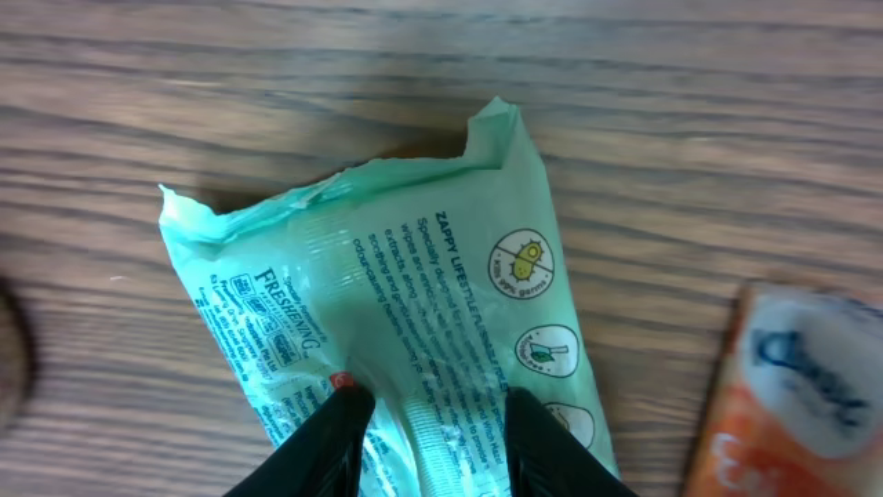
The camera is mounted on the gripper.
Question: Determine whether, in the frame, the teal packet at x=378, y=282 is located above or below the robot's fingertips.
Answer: above

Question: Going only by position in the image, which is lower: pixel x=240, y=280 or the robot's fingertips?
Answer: the robot's fingertips

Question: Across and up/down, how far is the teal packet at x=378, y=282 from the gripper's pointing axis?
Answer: 1.2 cm to the left and 2.7 cm up

